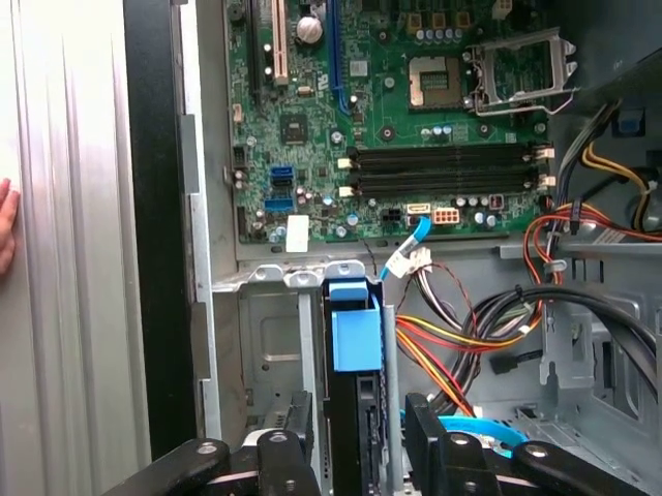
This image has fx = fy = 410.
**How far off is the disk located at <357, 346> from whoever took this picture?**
17.8 cm.

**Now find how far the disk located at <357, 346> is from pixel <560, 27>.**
28.9 cm.

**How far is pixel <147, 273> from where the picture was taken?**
15.9 cm.

